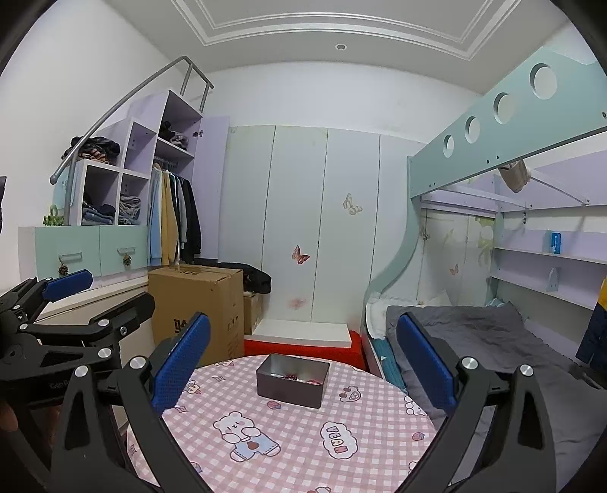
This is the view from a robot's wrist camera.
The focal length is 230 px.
Of the two, pixel (353, 123) and pixel (390, 376), the one nearest the camera is pixel (390, 376).
The scene depth at pixel (397, 315) is 1.33 metres.
The distance between the lens and pixel (483, 246) is 1.50 metres.
The estimated depth of pixel (319, 164) from the camera is 1.61 metres.
Ranking pixel (436, 381) and pixel (463, 261) by depth, the farther comes out as pixel (463, 261).
Pixel (390, 376) lies at a distance from pixel (319, 164) of about 1.41 metres.
